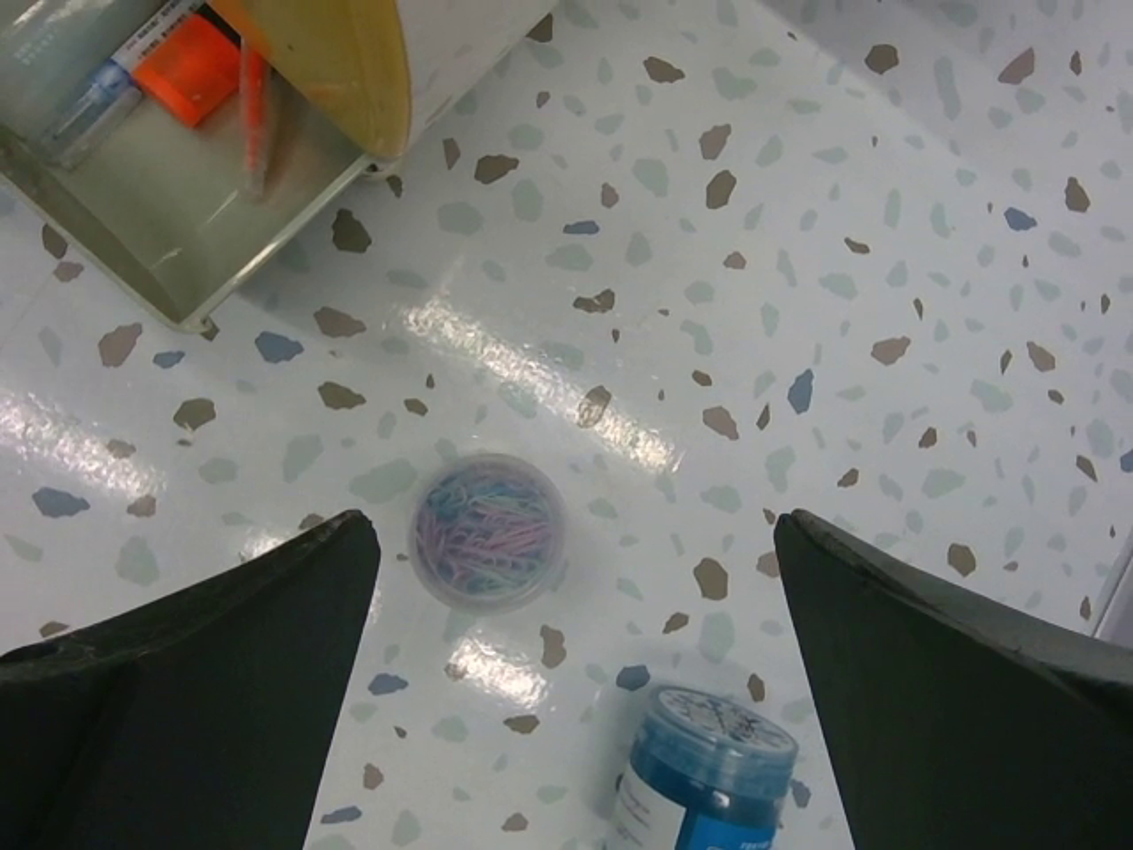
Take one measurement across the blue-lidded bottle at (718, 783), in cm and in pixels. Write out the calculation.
Physical size: about 6.2 cm
Endpoints: (627, 764), (782, 797)
Size in pixels = sqrt((782 - 627)^2 + (797 - 764)^2) = 158 px
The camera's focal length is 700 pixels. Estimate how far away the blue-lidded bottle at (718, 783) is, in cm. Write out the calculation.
Distance from the camera = focal length * physical size / size in pixels = 700 * 6.2 / 158 = 27.5 cm
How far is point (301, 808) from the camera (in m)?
0.11
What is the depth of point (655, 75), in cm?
31.9
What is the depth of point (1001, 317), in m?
0.36
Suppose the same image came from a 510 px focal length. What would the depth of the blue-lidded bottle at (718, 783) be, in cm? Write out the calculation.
Distance from the camera = focal length * physical size / size in pixels = 510 * 6.2 / 158 = 20.0 cm
